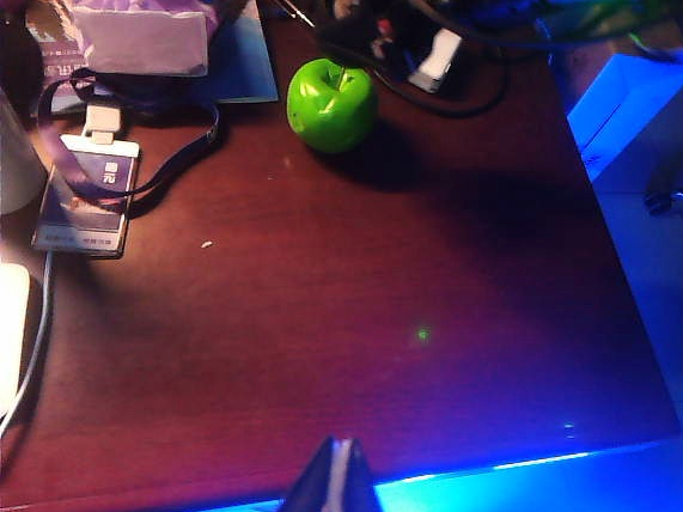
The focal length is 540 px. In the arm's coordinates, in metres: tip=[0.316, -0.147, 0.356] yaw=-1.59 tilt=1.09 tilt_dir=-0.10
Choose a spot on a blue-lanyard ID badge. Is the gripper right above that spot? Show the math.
Blue-lanyard ID badge: at (87, 192)
Going straight down, the gripper lands: below the image
Error right in the image ≈ -0.191 m
Error up in the image ≈ 0.234 m
Image right, in the arm's axes = (cos(yaw), sin(yaw)) = (cos(-1.59), sin(-1.59)) = (-0.019, -1.000)
Image up, in the arm's axes = (-sin(yaw), cos(yaw)) = (1.000, -0.019)
Move = error right × image right + error up × image up = -0.191 × (-0.019, -1.000) + 0.234 × (1.000, -0.019) = (0.238, 0.187) m
Goal = tip + move = (0.316, -0.147) + (0.238, 0.187) = (0.554, 0.040) m
Distance to move = √(0.238² + 0.187²) = 0.303 m
Lined up (within 0.02 m)? 0.303 ≥ 0.02, so no
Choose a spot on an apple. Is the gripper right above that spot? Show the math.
Apple: at (331, 103)
Going straight down, the gripper lands: below the image
Error right in the image ≈ -0.011 m
Error up in the image ≈ 0.314 m
Image right, in the arm's axes = (cos(yaw), sin(yaw)) = (cos(-1.59), sin(-1.59)) = (-0.019, -1.000)
Image up, in the arm's axes = (-sin(yaw), cos(yaw)) = (1.000, -0.019)
Move = error right × image right + error up × image up = -0.011 × (-0.019, -1.000) + 0.314 × (1.000, -0.019) = (0.314, 0.005) m
Goal = tip + move = (0.316, -0.147) + (0.314, 0.005) = (0.630, -0.142) m
Distance to move = √(0.314² + 0.005²) = 0.314 m
Lined up (within 0.02 m)? 0.314 ≥ 0.02, so no
